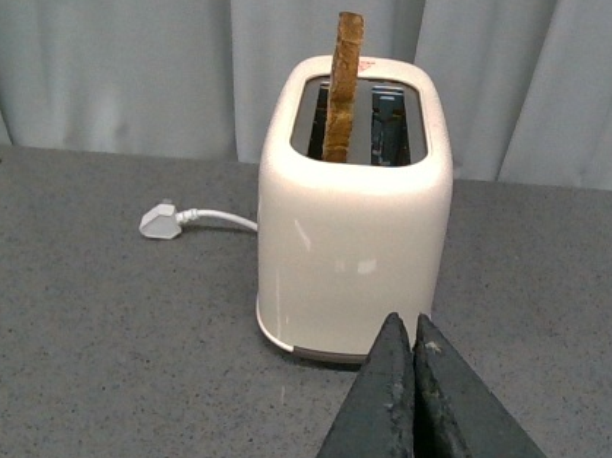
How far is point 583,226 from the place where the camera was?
0.599m

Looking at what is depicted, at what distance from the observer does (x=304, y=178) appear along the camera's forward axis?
0.351 metres

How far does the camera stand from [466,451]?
0.067 m

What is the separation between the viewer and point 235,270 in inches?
20.72

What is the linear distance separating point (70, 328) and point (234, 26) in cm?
33.5

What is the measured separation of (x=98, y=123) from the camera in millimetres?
703

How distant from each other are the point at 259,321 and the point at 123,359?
0.338 ft

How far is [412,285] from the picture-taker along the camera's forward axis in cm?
38.8

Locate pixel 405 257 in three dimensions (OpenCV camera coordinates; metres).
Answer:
(0.064, 0.018, 0.371)

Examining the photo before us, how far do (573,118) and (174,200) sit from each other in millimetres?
431

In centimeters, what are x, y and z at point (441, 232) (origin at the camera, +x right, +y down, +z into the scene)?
(8.9, 0.2, 37.8)

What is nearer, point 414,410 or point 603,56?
point 414,410

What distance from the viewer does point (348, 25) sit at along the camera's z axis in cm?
35.9

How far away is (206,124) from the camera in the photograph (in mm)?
678

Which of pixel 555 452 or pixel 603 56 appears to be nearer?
pixel 555 452

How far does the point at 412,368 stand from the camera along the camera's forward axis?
0.084 m

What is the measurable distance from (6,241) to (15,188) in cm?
9.6

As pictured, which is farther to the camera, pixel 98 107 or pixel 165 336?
pixel 98 107

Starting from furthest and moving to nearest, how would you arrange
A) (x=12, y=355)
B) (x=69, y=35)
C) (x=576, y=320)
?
1. (x=69, y=35)
2. (x=576, y=320)
3. (x=12, y=355)

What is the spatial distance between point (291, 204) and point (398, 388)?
0.929 ft

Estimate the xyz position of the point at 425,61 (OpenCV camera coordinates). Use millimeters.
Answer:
(123, -172, 591)

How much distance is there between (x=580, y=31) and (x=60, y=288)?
53.3 cm

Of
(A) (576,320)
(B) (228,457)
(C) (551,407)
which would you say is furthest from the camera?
(A) (576,320)
